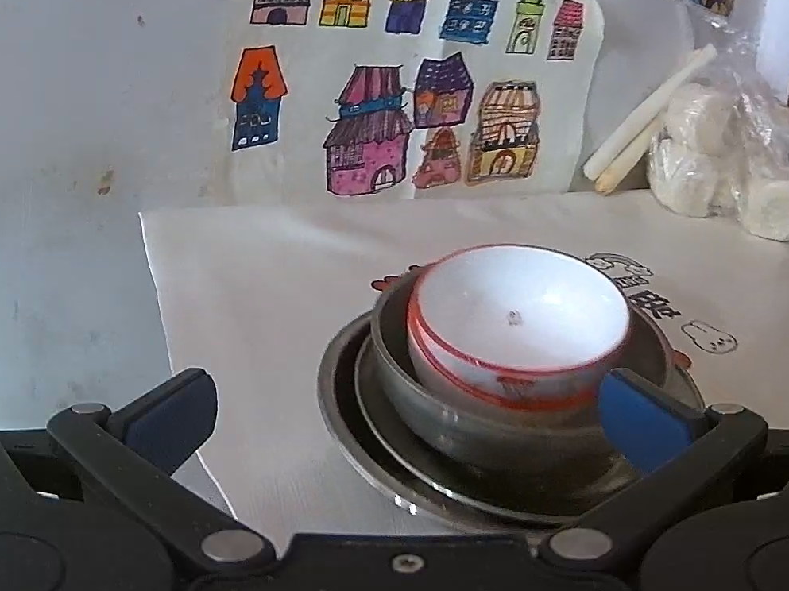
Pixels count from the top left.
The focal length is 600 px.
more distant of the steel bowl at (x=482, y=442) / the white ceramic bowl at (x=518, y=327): the white ceramic bowl
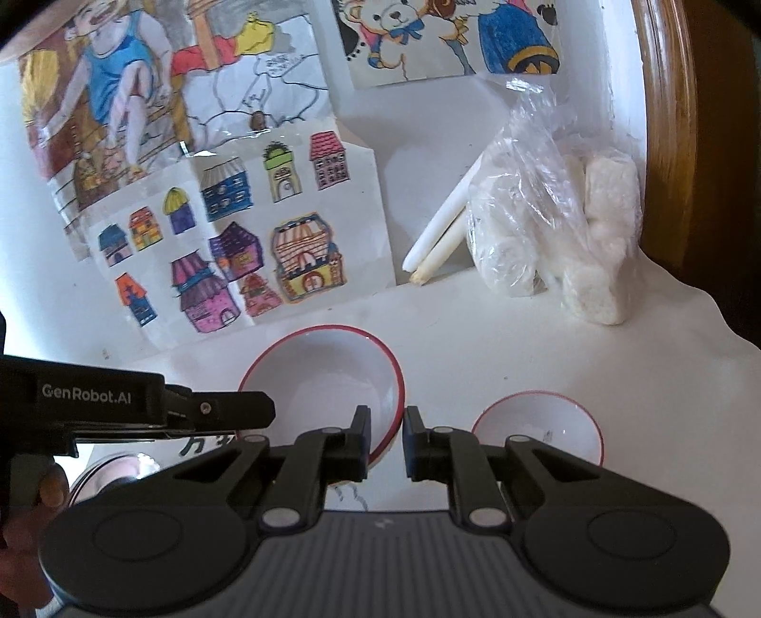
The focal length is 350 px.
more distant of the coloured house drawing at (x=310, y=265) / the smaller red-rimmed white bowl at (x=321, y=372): the coloured house drawing
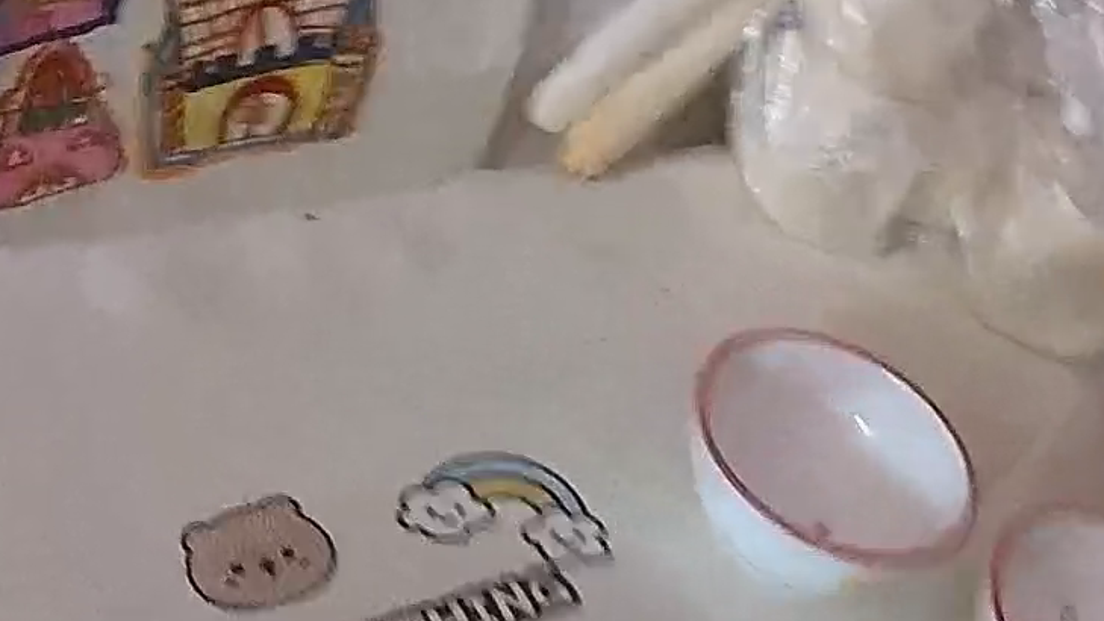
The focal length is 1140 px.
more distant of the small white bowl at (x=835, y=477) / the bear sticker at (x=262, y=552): the small white bowl
